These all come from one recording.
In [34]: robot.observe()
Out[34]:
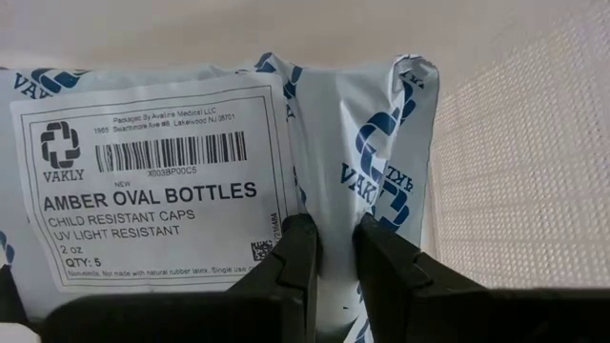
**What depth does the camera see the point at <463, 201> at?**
23.6 centimetres

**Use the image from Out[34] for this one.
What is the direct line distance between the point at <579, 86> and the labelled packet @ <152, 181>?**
21.6 centimetres

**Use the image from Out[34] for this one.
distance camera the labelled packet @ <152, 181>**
10.7 centimetres

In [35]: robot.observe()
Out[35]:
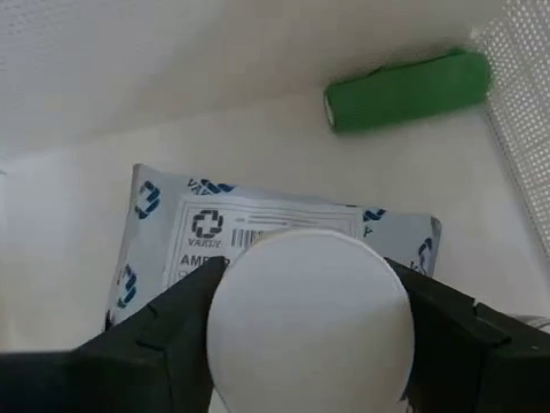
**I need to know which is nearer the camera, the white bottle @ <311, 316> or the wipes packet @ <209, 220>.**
The white bottle

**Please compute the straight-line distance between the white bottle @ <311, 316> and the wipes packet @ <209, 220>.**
13.1 centimetres

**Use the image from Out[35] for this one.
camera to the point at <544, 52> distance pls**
20.0 centimetres

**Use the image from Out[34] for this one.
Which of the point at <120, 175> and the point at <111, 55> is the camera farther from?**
The point at <111, 55>

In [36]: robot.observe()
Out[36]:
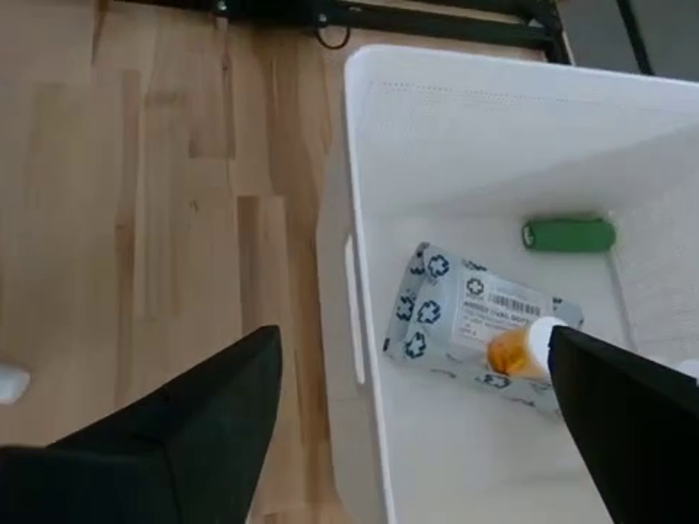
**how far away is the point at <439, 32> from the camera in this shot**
57.7 centimetres

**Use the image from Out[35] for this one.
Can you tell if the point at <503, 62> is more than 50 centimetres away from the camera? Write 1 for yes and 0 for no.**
0

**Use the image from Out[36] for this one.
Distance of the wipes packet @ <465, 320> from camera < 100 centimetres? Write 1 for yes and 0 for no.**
1

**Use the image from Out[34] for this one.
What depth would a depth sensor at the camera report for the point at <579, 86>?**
16.6 centimetres

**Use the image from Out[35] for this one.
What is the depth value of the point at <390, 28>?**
22.0 centimetres

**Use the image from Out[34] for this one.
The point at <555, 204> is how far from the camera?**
17.5 centimetres

